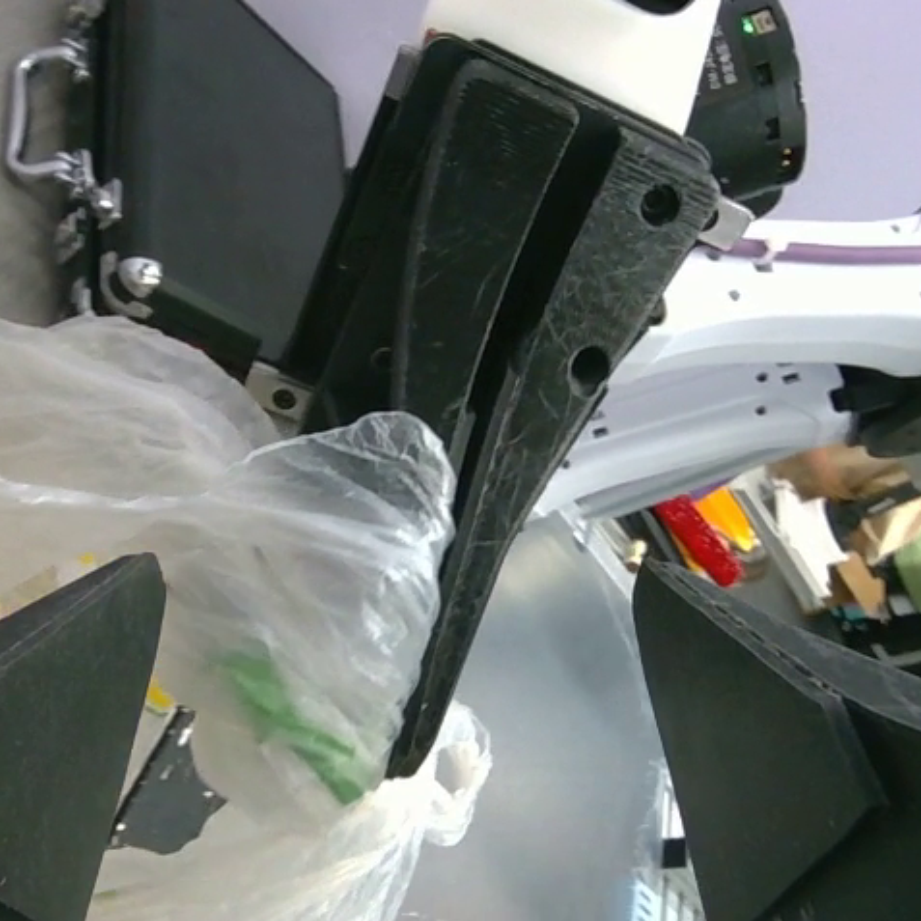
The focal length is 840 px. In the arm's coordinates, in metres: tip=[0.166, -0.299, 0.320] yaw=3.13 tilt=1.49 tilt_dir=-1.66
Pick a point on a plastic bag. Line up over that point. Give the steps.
Plastic bag: pixel (257, 877)
Going straight down, the gripper lands at: (391, 568)
Error right in the picture ≈ 0.008 m (measured parallel to the ground, though from here the point appears left of the landing spot)
Error up in the picture ≈ -0.046 m
Picture right, in the arm's axes = (cos(yaw), sin(yaw)) = (cos(3.13), sin(3.13)) = (-1.000, 0.012)
Picture up, in the arm's axes = (-sin(yaw), cos(yaw)) = (-0.012, -1.000)
Move = error right × picture right + error up × picture up = 0.008 × (-1.000, 0.012) + (-0.046) × (-0.012, -1.000) = (-0.007, 0.046) m
Goal = tip + move = (0.166, -0.299) + (-0.007, 0.046) = (0.159, -0.253) m
Distance to move = √((-0.007)² + 0.046²) = 0.047 m
Lined up before moving (within 0.02 m)? 0.047 ≥ 0.02, so no
